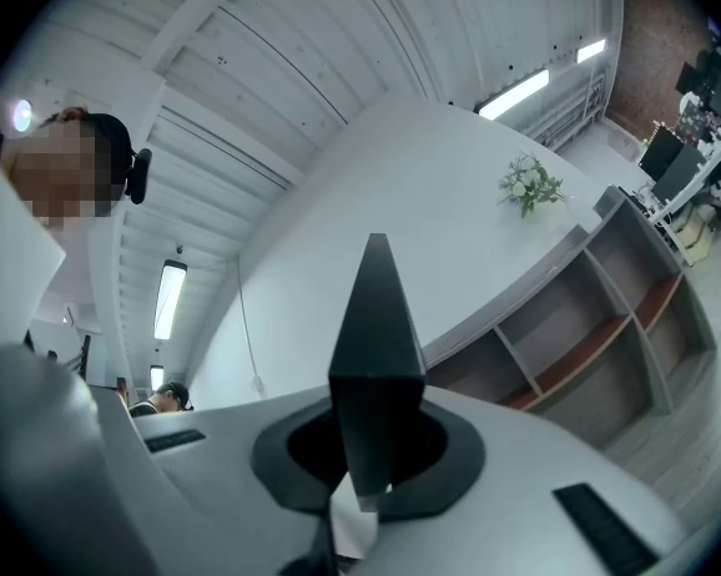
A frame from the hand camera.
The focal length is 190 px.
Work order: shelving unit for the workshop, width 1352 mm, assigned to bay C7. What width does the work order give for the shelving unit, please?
The work order gives a width of 1352 mm.
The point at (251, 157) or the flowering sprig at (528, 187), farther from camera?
The point at (251, 157)
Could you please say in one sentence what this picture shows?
A wide-angle, tilted view of a white-walled room shows a dark wedge-shaped part in the foreground, grey shelving, a bunch of flowers and two people on the left.
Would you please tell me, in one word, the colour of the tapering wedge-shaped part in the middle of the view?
Black
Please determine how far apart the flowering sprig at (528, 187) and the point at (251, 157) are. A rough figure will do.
170 cm
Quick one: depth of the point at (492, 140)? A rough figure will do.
58 cm
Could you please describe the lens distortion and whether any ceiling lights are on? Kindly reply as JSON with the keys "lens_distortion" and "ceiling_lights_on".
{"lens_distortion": "strong wide-angle curvature", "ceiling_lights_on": true}
